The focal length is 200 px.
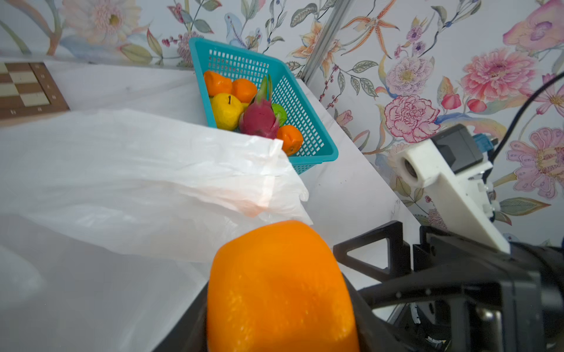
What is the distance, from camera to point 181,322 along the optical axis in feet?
0.228

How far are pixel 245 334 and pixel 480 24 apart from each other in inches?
29.00

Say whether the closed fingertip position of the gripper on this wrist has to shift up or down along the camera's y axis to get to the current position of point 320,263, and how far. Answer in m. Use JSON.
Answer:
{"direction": "up", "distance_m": 0.017}

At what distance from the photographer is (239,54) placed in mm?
516

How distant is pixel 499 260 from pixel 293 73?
0.854 metres

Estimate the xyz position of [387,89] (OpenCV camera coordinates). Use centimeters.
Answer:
(35.4, -25.1, 64.7)

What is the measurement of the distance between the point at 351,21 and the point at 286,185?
0.743m

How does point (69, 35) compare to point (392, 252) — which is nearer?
point (392, 252)

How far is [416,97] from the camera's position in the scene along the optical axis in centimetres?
59.1

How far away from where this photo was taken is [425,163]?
0.498ft

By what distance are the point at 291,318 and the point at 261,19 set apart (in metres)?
0.732

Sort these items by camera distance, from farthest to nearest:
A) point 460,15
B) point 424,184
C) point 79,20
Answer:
point 460,15
point 79,20
point 424,184

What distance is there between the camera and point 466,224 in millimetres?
149

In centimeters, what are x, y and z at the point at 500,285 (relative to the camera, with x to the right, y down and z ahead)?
(10.7, 5.2, 9.6)

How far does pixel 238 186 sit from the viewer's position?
182mm

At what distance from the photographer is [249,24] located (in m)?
0.605

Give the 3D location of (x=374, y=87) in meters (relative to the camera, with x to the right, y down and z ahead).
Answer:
(0.326, -0.266, 0.675)

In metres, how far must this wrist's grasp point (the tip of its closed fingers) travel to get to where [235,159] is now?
0.114

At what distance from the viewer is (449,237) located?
158 millimetres

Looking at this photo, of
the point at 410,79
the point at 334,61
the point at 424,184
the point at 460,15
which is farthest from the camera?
the point at 334,61

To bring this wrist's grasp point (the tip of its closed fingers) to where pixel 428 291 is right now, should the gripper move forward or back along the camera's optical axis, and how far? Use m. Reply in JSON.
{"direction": "forward", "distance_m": 0.018}

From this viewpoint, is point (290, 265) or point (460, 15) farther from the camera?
point (460, 15)

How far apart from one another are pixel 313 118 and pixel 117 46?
493 millimetres

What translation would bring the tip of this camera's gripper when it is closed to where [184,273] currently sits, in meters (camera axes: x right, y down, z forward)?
(-0.133, 0.085, 0.185)

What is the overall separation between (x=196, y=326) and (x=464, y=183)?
0.641ft

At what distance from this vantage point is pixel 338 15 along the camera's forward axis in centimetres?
70.3

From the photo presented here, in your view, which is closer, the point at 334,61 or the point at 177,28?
the point at 177,28
